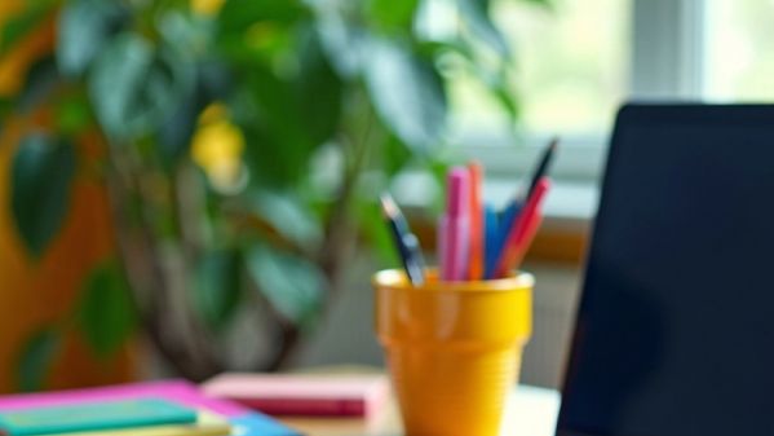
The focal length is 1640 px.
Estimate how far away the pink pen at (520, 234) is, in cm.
123.4
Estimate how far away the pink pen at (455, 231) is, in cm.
122.4
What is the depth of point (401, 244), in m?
1.23
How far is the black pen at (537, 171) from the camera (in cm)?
123.1
